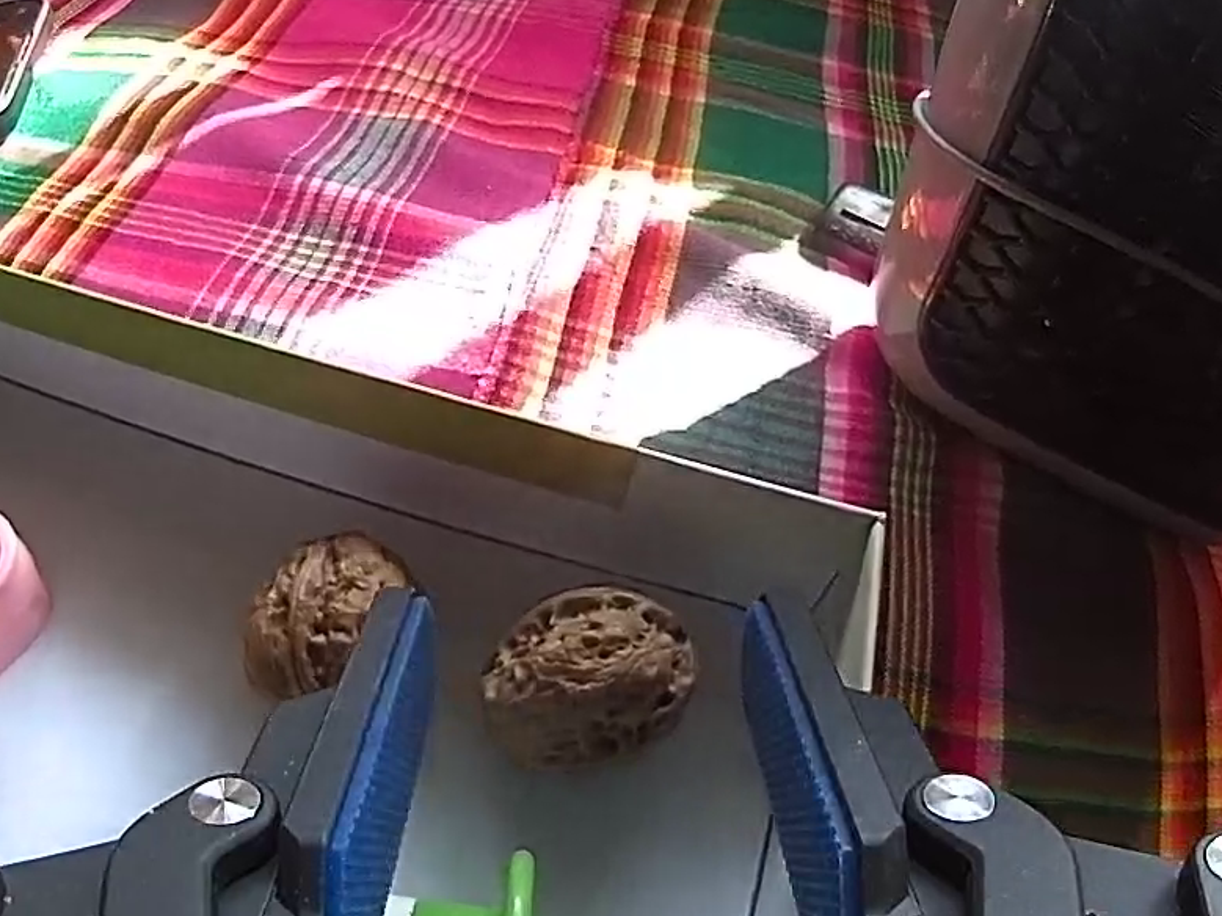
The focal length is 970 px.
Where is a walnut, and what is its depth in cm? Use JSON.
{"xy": [590, 676], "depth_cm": 12.2}
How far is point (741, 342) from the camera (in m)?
0.205
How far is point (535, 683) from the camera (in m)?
0.123
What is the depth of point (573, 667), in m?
0.122
